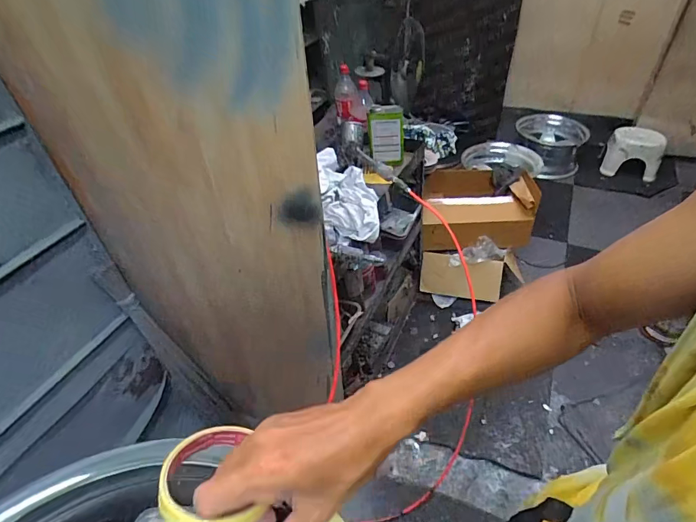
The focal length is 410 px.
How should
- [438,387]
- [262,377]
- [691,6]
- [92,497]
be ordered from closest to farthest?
[438,387]
[92,497]
[262,377]
[691,6]

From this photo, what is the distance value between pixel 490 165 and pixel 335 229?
1.50 meters

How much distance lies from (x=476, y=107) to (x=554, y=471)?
2.03 metres

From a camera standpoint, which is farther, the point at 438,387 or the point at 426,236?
the point at 426,236

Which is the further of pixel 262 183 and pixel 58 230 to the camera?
pixel 58 230

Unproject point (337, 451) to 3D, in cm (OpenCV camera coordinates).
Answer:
(-0.7, 14.0, 30.3)

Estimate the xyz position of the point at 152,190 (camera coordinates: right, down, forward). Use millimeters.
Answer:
(-396, -145, 887)

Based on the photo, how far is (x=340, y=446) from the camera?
30.5cm

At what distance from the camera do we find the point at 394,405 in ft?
1.06

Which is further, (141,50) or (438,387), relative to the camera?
(141,50)

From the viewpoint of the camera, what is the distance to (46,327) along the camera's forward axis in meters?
1.07

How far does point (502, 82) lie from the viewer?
248.0 centimetres

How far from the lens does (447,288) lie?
1.65 m

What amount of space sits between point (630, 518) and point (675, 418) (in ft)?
0.23

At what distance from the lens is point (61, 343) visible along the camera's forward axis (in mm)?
1113

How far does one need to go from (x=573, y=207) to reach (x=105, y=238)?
211.4 centimetres

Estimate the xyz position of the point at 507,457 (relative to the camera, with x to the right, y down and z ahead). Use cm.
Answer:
(50.1, 61.1, 123.0)

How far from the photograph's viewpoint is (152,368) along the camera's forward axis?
1.31 meters

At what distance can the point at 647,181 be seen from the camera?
84.81 inches

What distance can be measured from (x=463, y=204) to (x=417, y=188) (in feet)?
0.87

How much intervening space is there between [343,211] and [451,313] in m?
0.81

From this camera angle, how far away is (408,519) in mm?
1146

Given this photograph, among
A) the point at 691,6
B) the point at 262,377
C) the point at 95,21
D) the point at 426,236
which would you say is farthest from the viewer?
the point at 691,6
